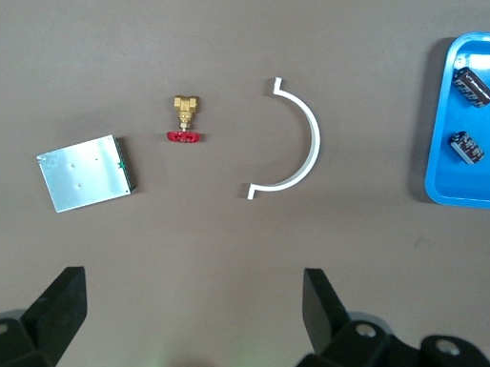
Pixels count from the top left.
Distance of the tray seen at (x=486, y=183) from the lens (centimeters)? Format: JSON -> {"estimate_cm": 59.7}
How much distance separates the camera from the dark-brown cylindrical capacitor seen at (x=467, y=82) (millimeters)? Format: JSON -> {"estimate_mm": 549}
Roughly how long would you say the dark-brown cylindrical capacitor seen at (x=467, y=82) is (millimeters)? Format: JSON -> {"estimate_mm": 67}
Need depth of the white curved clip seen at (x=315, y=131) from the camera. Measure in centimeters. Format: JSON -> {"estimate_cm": 57.0}
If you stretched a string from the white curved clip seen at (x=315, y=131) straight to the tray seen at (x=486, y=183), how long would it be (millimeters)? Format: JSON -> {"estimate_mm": 302}
